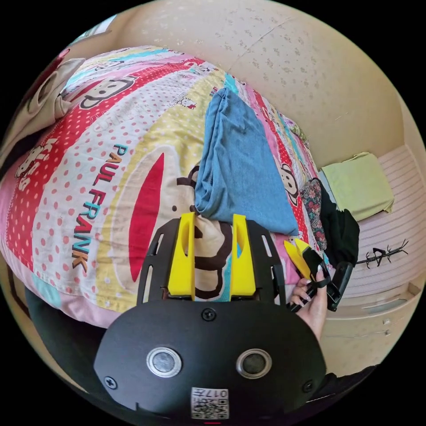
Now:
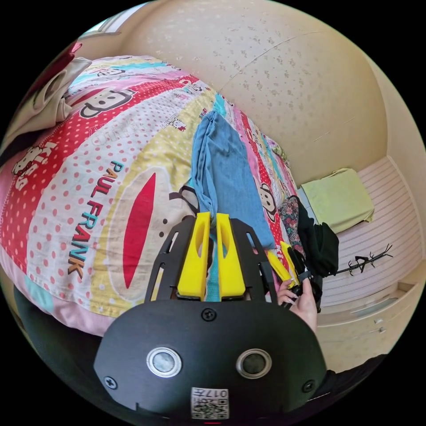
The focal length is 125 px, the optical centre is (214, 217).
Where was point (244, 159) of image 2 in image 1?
[262, 137]
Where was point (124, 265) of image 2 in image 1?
[130, 257]
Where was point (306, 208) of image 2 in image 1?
[328, 192]
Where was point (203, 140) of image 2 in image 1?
[216, 116]
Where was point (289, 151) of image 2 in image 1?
[309, 131]
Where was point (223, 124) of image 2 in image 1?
[237, 100]
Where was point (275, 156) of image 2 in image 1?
[294, 136]
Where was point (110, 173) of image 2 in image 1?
[114, 157]
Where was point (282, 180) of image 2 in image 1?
[303, 161]
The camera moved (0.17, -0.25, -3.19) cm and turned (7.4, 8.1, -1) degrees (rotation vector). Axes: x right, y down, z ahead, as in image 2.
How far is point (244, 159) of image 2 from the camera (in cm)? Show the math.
In image 1: (262, 137)
Lens distortion: too large to triangulate
Estimated depth ≈ 56.1 cm
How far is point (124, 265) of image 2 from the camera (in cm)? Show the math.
In image 1: (130, 257)
Lens distortion: too large to triangulate
Estimated depth ≈ 14.4 cm
